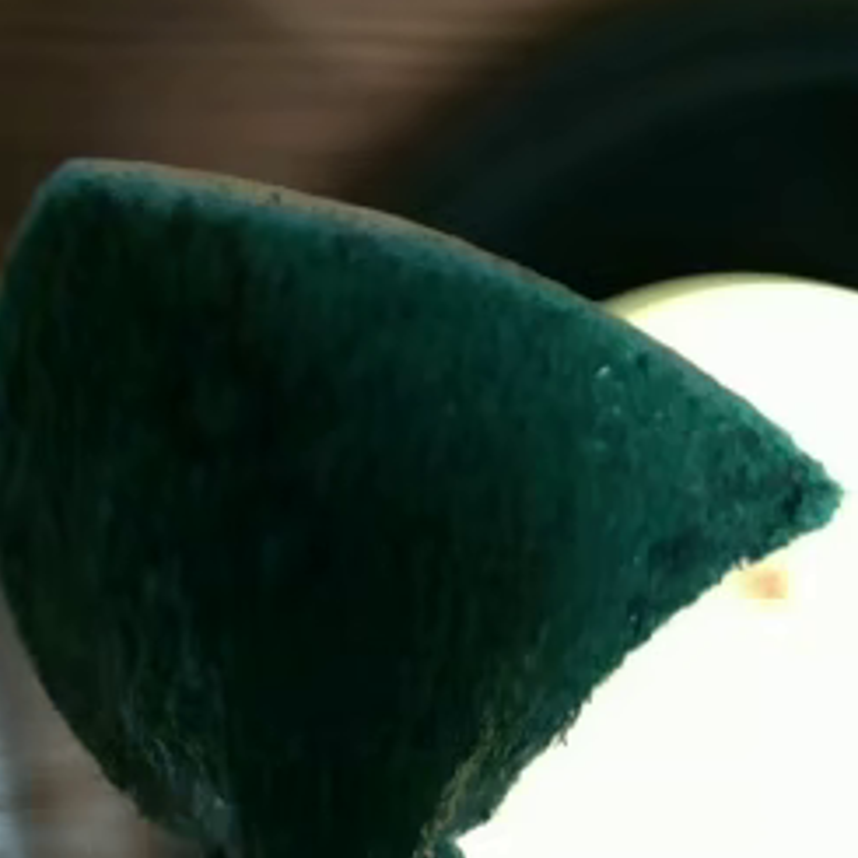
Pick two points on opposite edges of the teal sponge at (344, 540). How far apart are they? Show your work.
True size ≈ 5.6 cm
Edges: (22, 232), (551, 737)
Size in the image = √((551 - 22)² + (737 - 232)²) = 731 px
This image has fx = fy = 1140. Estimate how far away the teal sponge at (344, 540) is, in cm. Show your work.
Depth = focal length × true size / size in the image = 1140 × 5.6 / 731 = 8.7 cm
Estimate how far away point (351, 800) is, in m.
0.082
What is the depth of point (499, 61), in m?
0.253
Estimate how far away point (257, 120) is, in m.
0.237
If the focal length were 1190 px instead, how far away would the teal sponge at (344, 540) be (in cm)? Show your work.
Depth = focal length × true size / size in the image = 1190 × 5.6 / 731 = 9.1 cm
